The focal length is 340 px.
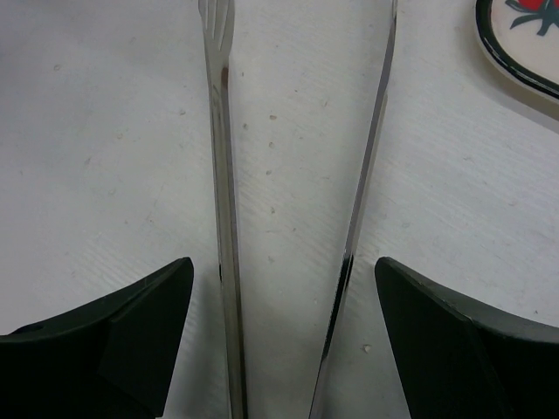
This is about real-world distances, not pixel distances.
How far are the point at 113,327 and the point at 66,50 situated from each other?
0.202 metres

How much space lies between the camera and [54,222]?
17.5 centimetres

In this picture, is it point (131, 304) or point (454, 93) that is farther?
point (454, 93)

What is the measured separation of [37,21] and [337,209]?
22.4 cm

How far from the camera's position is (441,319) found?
9.1cm

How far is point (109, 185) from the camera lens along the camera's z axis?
0.588 ft

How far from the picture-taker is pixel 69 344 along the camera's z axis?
0.211 ft

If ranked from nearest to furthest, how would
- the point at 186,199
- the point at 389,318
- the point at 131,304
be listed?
the point at 131,304, the point at 389,318, the point at 186,199

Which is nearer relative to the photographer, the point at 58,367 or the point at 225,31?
the point at 58,367

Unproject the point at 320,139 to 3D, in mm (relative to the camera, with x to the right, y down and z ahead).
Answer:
(18, -39, 179)

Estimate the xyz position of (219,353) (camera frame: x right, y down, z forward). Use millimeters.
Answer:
(-30, 62, 152)

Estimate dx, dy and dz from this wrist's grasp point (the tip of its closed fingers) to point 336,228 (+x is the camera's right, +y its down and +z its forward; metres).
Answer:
(0.025, -0.012, 0.016)

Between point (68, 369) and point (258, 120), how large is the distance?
147 mm

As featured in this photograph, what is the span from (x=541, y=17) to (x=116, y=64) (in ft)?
0.795

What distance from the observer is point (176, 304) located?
12.7 cm

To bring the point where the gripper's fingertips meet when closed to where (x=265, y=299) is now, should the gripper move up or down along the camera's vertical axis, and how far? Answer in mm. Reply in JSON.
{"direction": "down", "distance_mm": 21}

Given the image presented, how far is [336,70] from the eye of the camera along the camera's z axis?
7.48 inches

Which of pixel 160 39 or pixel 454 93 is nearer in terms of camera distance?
pixel 454 93

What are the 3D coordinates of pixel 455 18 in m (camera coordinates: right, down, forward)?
(0.097, -0.113, 0.195)

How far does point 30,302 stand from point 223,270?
9.6 cm

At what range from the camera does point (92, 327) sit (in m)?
0.076

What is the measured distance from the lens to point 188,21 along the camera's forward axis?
0.207 m

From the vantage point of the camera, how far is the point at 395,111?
7.11 inches

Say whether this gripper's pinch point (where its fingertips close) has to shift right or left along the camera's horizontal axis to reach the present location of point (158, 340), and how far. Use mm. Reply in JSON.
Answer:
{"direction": "left", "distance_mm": 40}

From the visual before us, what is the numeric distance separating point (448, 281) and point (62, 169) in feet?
0.670

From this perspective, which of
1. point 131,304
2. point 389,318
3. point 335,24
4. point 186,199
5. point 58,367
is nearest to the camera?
point 58,367

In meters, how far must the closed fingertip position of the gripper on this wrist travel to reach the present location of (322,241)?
0.024
